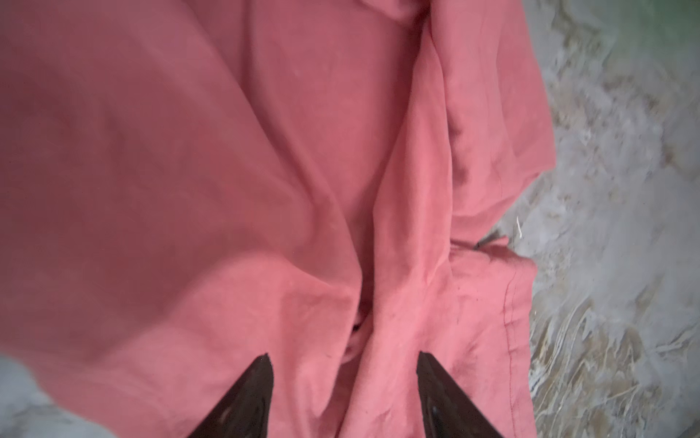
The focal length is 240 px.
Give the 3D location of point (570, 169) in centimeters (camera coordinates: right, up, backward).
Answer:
(20.8, 5.1, -22.6)

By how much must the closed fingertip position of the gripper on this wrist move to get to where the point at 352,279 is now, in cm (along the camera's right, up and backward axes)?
(0.6, 2.1, -6.2)

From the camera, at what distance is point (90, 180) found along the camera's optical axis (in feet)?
0.401

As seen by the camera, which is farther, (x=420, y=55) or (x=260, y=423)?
(x=420, y=55)

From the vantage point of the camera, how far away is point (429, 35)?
139 mm

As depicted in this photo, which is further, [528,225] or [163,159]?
[528,225]

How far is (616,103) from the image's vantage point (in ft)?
0.779

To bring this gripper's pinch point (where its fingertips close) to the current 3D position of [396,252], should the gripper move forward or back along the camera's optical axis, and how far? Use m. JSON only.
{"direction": "forward", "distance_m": 0.056}

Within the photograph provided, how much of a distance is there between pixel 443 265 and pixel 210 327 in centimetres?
14.8

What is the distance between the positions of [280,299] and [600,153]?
0.317 metres

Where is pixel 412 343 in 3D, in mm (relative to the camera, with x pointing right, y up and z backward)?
(47, -74, -171)

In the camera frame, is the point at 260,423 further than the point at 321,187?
No

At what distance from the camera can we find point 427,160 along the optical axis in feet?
0.466

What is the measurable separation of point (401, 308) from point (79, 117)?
19.4 centimetres

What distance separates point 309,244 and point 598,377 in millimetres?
339

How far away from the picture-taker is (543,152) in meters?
0.202

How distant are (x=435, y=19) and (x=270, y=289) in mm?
171

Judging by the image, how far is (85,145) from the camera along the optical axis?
121 millimetres

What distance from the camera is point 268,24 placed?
0.459 ft

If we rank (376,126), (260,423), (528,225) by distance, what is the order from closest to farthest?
(260,423) < (376,126) < (528,225)

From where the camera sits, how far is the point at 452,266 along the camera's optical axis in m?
0.178

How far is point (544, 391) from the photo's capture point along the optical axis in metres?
0.237

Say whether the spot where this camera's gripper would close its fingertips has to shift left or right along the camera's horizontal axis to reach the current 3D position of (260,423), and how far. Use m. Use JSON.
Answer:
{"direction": "left", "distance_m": 0.028}

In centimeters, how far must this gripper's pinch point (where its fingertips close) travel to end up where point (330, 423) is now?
10.4

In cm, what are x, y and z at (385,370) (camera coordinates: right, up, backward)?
(2.6, -8.7, -16.1)

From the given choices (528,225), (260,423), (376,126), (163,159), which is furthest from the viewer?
(528,225)
